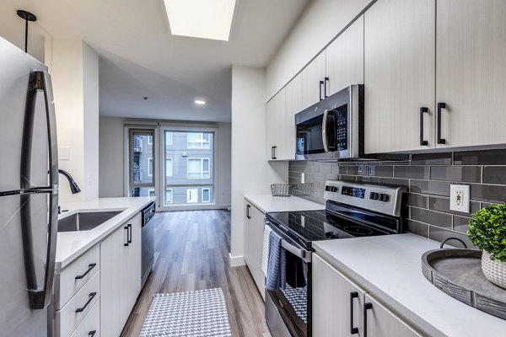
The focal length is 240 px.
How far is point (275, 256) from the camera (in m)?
1.496
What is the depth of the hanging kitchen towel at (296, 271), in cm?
139.4
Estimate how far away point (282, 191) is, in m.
2.869
